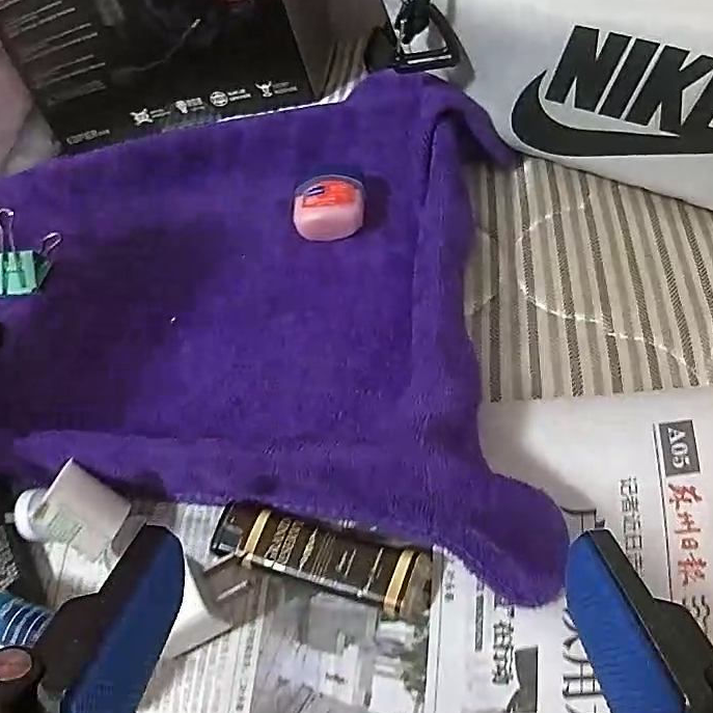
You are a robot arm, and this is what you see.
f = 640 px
- Suppose someone pokes the purple cloth near column 208, row 330 so it slides left in the picture; does it go toward the centre or away from the centre of the frame?
(1) away from the centre (2) toward the centre
- 1
- With sorted(objs, key=lambda o: -o.x), would the purple cloth near column 208, row 330 appear after or before a detection at the image's centre column?
(1) after (2) before
- 1
